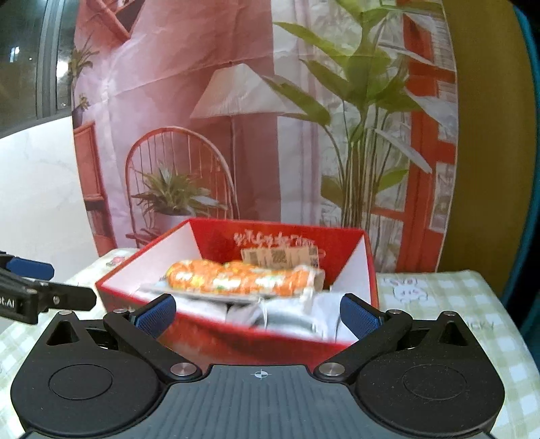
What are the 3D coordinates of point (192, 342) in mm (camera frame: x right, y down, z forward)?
(-63, 105, 224)

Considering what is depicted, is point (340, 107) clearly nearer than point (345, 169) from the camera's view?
Yes

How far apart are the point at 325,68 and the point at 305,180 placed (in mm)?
257

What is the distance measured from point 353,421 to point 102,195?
1.03 metres

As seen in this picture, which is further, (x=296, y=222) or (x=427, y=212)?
(x=296, y=222)

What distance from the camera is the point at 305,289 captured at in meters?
0.26

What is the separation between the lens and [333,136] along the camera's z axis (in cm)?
48.4

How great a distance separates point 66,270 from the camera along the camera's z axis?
0.97 m

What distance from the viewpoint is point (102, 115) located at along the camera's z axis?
2.281 ft

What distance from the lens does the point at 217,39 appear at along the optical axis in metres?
0.47

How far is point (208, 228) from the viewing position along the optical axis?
44.7cm

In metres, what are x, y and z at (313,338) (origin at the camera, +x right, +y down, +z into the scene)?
(0.042, 0.078, 0.177)

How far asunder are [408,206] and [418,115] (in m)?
0.20

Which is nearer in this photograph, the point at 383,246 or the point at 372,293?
the point at 372,293

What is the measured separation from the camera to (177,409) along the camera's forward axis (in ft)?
0.14

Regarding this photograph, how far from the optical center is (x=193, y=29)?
1.557 ft

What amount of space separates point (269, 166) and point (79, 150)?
82.4 centimetres

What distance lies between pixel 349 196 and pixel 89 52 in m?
1.06

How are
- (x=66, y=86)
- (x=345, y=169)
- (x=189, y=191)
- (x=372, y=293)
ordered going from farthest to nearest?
(x=66, y=86), (x=189, y=191), (x=345, y=169), (x=372, y=293)

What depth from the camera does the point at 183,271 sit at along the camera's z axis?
33.0 centimetres

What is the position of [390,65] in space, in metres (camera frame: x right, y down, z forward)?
(0.269, -0.342, 0.369)

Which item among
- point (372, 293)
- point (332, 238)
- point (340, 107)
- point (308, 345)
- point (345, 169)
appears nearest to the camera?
point (308, 345)

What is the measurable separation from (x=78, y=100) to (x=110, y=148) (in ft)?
1.05
